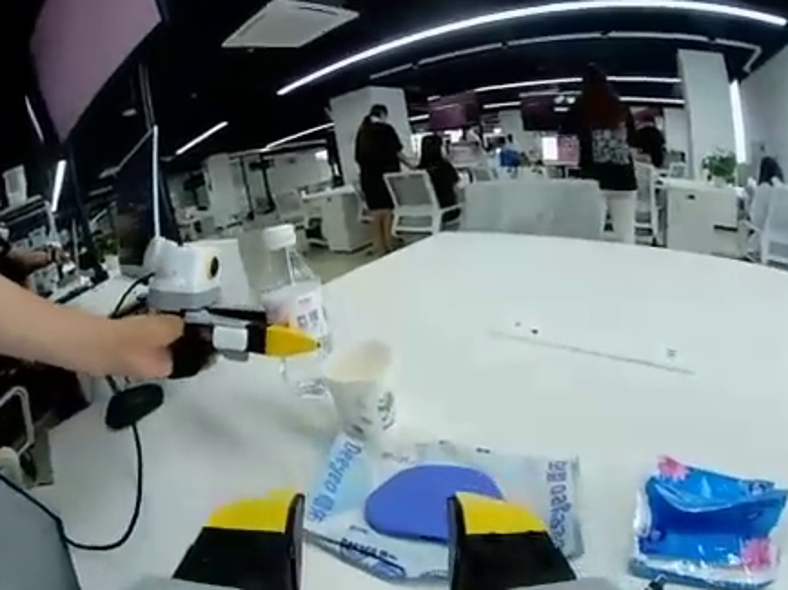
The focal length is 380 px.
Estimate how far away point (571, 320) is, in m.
0.51
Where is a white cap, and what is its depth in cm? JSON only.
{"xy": [278, 236], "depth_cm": 35.5}
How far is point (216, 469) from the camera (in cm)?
35.0
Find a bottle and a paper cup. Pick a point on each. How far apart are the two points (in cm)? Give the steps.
Bottle: at (291, 287), depth ≈ 35.9 cm
Paper cup: at (356, 373), depth ≈ 34.9 cm
Offset across the image ≈ 10.1 cm
Depth offset = 35.9 - 34.9 = 1.0 cm
Straight-line distance = √(offset across the image² + depth offset²) = √(10.1² + 1.0²) = 10.1 cm
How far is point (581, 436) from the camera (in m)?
0.31
